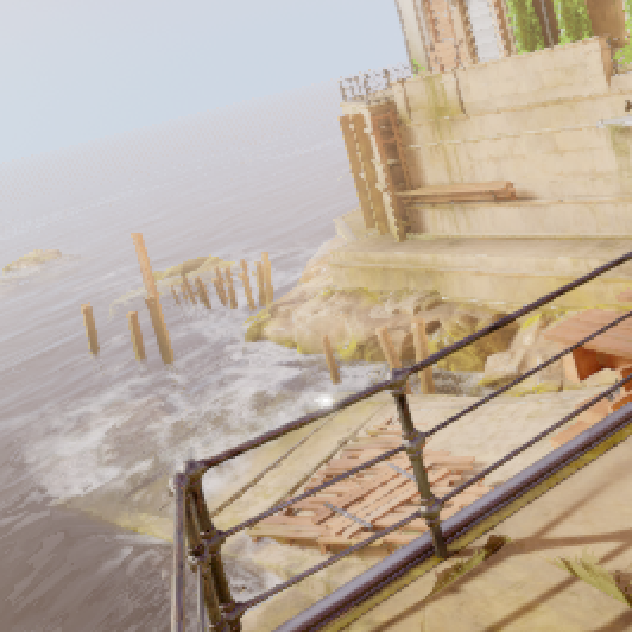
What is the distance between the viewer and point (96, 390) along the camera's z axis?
108ft

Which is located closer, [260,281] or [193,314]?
[260,281]

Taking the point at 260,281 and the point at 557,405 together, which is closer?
the point at 557,405

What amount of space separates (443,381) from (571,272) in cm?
529

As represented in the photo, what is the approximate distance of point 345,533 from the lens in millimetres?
15704

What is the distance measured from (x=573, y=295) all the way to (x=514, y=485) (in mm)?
17958

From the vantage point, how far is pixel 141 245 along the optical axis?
101ft

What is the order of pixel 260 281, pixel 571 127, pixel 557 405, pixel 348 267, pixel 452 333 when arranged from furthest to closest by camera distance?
1. pixel 260 281
2. pixel 348 267
3. pixel 452 333
4. pixel 571 127
5. pixel 557 405

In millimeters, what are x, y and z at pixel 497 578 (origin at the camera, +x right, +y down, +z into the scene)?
(885, 1214, 4131)

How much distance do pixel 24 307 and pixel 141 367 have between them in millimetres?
24744

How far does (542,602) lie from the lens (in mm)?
3911

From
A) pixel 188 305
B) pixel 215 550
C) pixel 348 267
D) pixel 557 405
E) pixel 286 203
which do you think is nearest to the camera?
pixel 215 550

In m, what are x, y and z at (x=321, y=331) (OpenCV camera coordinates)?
(0.19, 0.27, 27.74)

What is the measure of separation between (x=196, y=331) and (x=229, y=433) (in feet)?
47.4

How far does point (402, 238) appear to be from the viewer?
1094 inches

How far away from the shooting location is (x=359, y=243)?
29.2 metres

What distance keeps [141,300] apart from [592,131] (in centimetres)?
2862

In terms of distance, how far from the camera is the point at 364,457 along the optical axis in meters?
19.0

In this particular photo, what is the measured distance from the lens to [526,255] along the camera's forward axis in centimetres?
2249

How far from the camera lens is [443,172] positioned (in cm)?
2600

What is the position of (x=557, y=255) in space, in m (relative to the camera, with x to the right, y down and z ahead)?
(6.81, -1.89, 21.78)

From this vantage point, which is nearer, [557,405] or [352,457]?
[557,405]

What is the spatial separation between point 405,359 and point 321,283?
7464 mm
